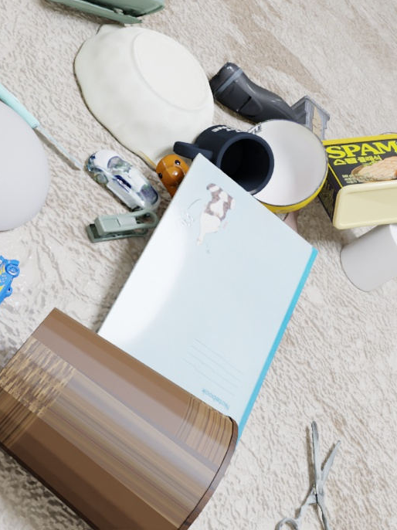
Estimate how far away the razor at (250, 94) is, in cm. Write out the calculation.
Edge pixels: (221, 67), (296, 121)
Actual size across the view ≈ 12.7 cm
Size in the image = √((296 - 221)² + (121 - 67)²) = 92 px
Focal length ≈ 710 px
Depth = focal length × actual size / size in the image = 710 × 12.7 / 92 = 98.0 cm
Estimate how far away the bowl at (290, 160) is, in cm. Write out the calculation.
Edge pixels: (288, 120), (288, 212)
Actual size across the view ≈ 11.7 cm
Size in the image = 212 - 120 = 92 px
Depth = focal length × actual size / size in the image = 710 × 11.7 / 92 = 90.3 cm
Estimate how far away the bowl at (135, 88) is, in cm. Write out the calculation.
Edge pixels: (97, 32), (193, 142)
Actual size across the view ≈ 17.2 cm
Size in the image = √((193 - 97)² + (142 - 32)²) = 146 px
Depth = focal length × actual size / size in the image = 710 × 17.2 / 146 = 83.6 cm
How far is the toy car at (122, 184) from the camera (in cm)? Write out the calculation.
Edge pixels: (90, 155), (156, 209)
Actual size across the view ≈ 9.0 cm
Size in the image = √((156 - 90)² + (209 - 155)²) = 85 px
Depth = focal length × actual size / size in the image = 710 × 9.0 / 85 = 75.2 cm
